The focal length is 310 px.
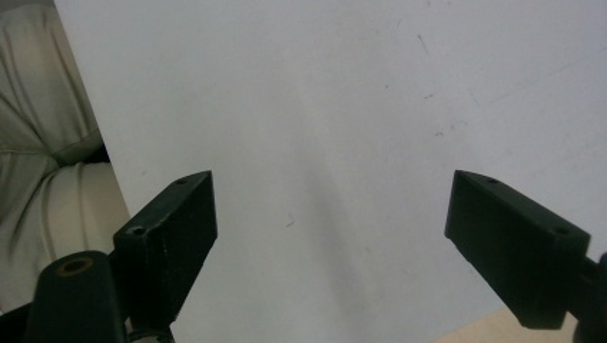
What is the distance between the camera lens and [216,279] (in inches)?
8.02

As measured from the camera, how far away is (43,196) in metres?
0.340

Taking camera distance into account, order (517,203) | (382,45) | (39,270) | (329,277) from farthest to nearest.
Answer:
(39,270), (382,45), (329,277), (517,203)

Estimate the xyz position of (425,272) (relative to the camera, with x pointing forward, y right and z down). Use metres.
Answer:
(0.198, 0.078, 0.065)

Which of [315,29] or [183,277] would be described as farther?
[315,29]

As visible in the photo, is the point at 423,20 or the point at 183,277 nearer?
the point at 183,277

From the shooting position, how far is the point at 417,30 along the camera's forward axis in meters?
0.221

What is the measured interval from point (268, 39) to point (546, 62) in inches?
7.65

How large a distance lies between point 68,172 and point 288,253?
326 mm

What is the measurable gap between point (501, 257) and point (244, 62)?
20.0cm

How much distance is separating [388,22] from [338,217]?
0.474 feet

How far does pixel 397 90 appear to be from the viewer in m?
0.215

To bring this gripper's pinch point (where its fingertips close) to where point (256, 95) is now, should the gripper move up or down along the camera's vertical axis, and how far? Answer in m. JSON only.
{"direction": "up", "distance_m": 0.060}

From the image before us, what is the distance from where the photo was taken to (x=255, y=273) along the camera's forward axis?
0.203 m

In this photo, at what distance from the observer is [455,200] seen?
0.099 metres

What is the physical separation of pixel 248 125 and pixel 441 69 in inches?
5.52

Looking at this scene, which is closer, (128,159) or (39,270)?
(128,159)

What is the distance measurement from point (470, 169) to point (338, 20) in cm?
13.9

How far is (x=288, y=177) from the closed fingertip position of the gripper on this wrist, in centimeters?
10.0

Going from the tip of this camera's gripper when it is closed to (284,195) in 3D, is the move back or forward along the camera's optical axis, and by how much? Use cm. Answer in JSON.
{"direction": "forward", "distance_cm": 9.7}

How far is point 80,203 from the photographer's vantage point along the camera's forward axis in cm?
33.9

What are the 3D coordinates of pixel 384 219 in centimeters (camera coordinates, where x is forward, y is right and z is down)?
(20.4, 5.3, 3.2)

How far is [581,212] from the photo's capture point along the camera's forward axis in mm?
198

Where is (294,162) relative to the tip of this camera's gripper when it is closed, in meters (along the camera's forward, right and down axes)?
(0.099, -0.015, -0.013)

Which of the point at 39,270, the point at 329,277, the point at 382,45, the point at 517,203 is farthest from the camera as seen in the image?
the point at 39,270

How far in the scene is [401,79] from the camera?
216mm

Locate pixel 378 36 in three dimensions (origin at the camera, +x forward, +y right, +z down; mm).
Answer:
(222, 54, -96)
